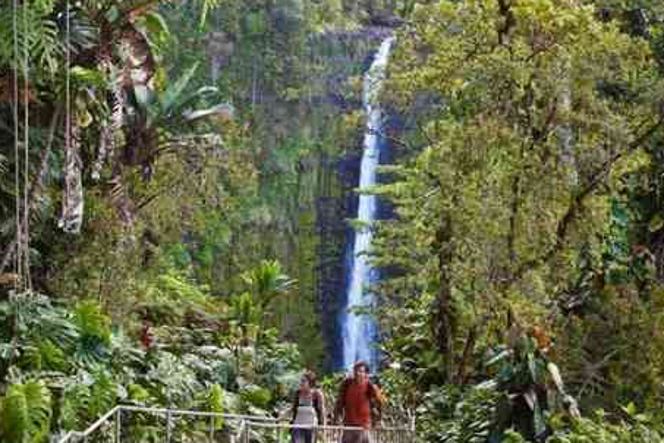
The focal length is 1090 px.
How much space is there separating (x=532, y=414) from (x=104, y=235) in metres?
6.21

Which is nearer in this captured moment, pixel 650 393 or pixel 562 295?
pixel 650 393

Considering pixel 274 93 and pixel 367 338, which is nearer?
pixel 367 338

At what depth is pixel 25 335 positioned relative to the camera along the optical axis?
33.5ft

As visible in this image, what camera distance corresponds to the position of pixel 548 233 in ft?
40.1

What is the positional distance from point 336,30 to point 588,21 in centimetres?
2881

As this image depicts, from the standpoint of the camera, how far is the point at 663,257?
13.1 meters

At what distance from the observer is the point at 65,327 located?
34.6ft

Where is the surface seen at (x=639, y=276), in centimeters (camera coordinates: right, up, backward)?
(355, -63, -1275)

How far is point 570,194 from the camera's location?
1226 centimetres

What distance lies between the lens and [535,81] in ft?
39.1

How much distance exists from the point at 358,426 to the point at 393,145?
83.4 ft

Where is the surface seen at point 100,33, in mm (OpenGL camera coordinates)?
(-2491, 2027, -11628)

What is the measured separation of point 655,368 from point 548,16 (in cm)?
440

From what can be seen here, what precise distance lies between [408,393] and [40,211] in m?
8.63

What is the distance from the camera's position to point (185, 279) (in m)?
26.4

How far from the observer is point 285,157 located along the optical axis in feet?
123

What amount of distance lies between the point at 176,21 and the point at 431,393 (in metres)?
22.9

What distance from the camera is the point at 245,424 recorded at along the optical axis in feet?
28.6

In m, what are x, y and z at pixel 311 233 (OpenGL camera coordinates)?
(-0.69, -0.42, -36.66)

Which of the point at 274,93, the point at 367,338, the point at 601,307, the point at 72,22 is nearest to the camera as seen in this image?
the point at 72,22

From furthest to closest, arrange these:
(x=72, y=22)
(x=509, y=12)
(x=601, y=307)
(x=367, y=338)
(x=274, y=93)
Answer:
1. (x=274, y=93)
2. (x=367, y=338)
3. (x=601, y=307)
4. (x=72, y=22)
5. (x=509, y=12)

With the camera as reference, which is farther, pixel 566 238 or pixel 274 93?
pixel 274 93
